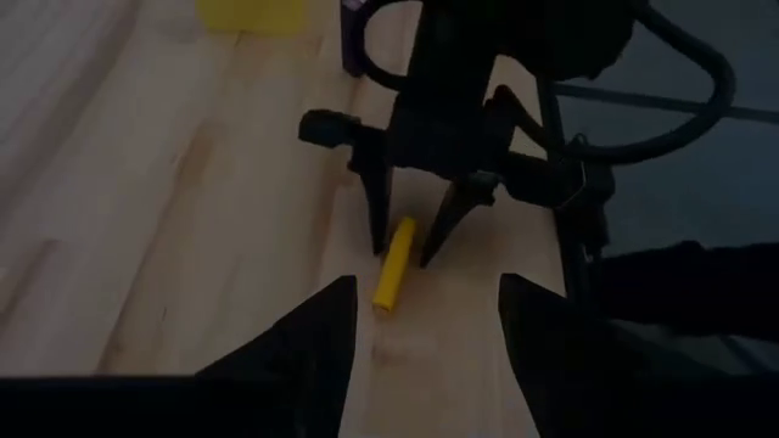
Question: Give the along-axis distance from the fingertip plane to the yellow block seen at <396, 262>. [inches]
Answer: 6.9in in the pointing direction.

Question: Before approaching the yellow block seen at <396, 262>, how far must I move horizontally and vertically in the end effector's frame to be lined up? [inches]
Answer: Move the gripper 0.3in to the left and 3.0in down.

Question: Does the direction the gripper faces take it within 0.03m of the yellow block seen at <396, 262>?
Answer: No

